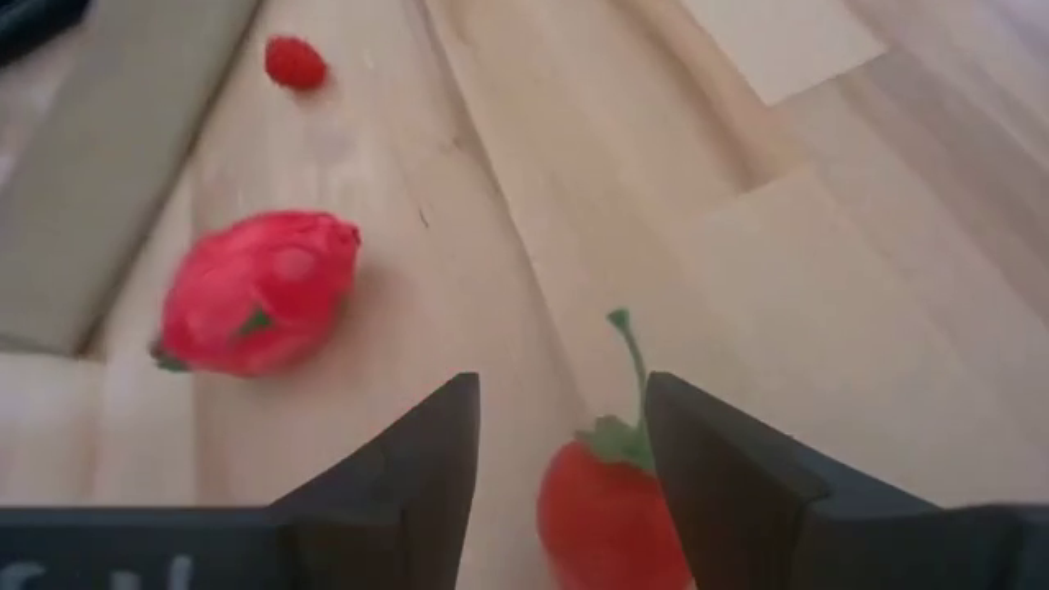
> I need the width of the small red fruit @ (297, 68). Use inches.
1.0
